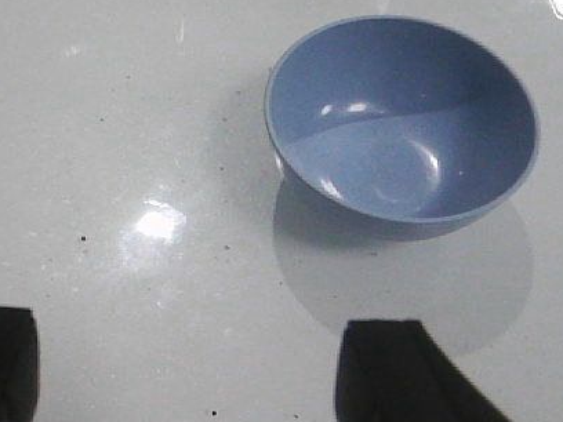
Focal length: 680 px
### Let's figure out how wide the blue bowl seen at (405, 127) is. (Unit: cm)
13.0 centimeters.

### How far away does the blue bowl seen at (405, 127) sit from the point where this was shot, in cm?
39.4 centimeters.

